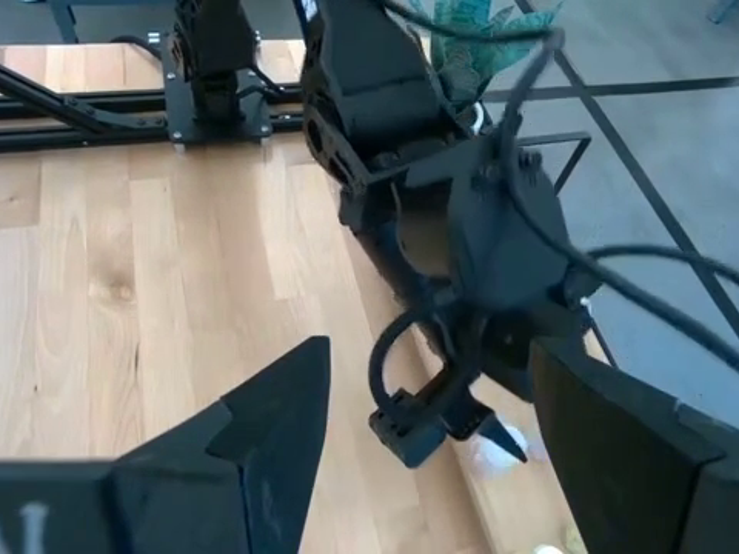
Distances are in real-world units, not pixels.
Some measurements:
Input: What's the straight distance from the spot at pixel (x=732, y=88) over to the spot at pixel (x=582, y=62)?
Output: 86.9 cm
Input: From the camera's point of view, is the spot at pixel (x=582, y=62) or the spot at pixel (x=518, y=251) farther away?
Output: the spot at pixel (x=582, y=62)
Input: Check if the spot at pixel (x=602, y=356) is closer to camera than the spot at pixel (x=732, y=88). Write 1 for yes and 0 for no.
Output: 1
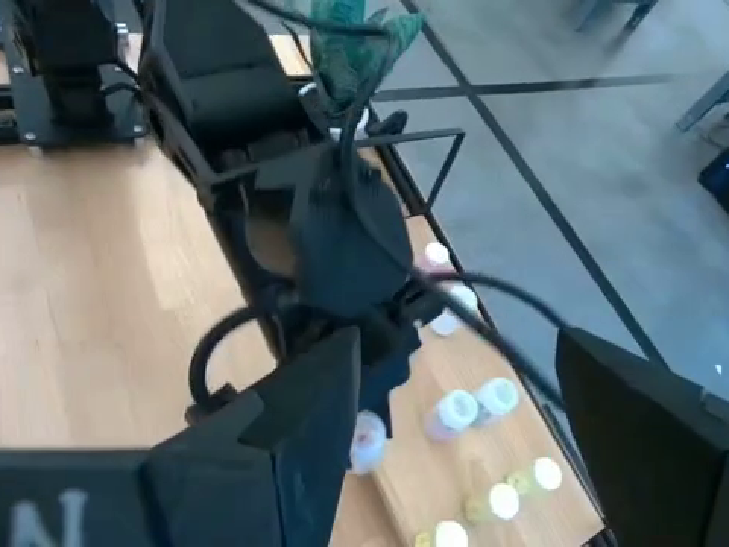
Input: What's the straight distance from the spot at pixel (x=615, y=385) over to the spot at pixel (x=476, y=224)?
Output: 195.2 cm
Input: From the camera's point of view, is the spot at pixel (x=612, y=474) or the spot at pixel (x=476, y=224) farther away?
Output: the spot at pixel (x=476, y=224)
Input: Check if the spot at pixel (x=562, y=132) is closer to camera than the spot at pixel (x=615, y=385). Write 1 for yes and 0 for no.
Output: 0
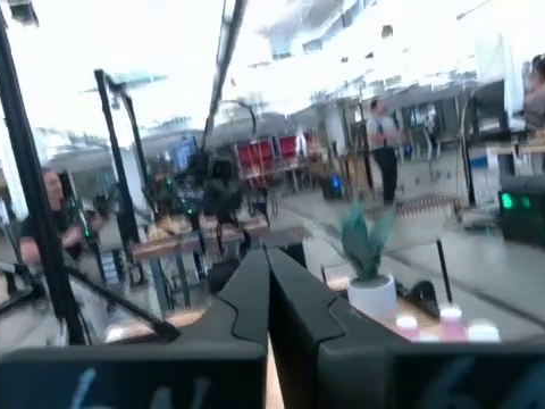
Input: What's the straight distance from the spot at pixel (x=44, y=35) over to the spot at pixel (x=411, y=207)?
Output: 462.0 cm
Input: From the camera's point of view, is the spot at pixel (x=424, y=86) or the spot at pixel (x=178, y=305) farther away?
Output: the spot at pixel (x=424, y=86)
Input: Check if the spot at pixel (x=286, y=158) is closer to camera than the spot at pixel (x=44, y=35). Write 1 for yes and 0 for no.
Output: 0
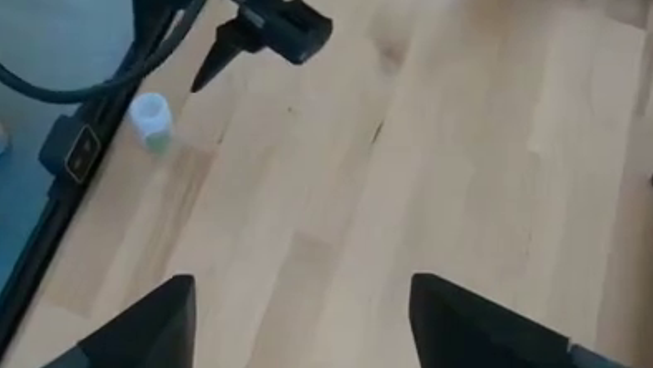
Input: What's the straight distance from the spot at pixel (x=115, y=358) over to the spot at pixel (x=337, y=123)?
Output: 48.6 cm
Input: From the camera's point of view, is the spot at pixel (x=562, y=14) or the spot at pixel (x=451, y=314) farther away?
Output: the spot at pixel (x=562, y=14)
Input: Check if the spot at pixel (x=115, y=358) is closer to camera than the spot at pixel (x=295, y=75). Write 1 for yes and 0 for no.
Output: 1
